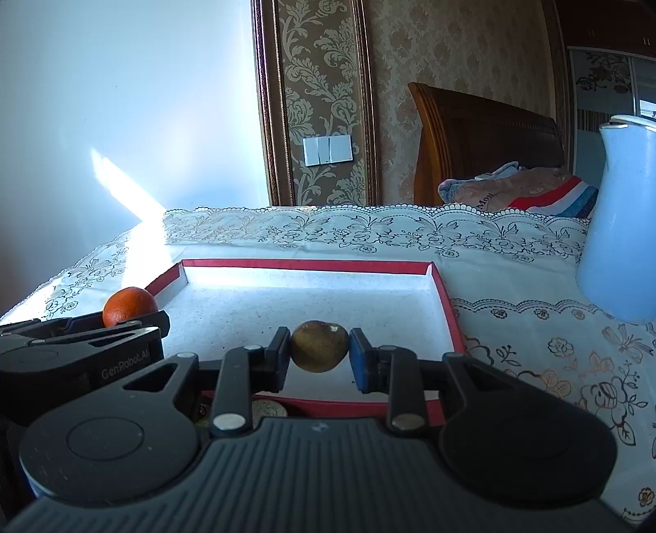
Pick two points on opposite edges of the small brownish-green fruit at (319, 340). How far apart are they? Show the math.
Actual size: about 2.3 cm
Opposite edges: (316, 372), (321, 321)
Apparent size = sqrt((321 - 316)^2 + (372 - 321)^2) = 51 px
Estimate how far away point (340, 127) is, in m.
0.938
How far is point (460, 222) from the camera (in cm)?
51.7
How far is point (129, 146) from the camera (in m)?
0.722
